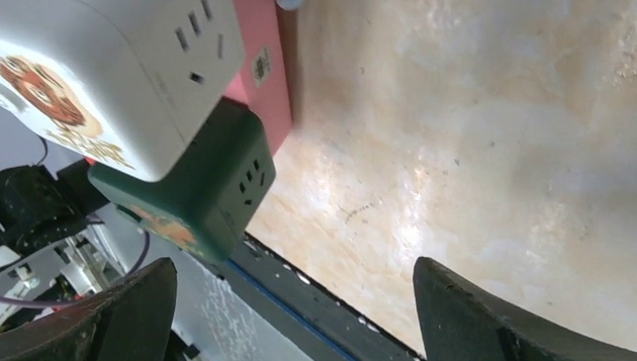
Of the two, the point at column 19, row 95 and the point at column 121, row 223, the one nearest the camera is the point at column 19, row 95.
Measured from the camera, the point at column 590, row 4 is 121 mm away.
The range from the camera to the point at column 239, row 195 is 194 mm.
The point at column 634, row 338 lies at roughly 163 mm from the camera.
The point at column 484, row 73 is at a depth of 152 mm.
The range from the camera to the point at column 21, row 62 is 99 mm.
A string stretched from the point at column 590, row 4 to the point at column 239, row 195 would measure 141 mm.
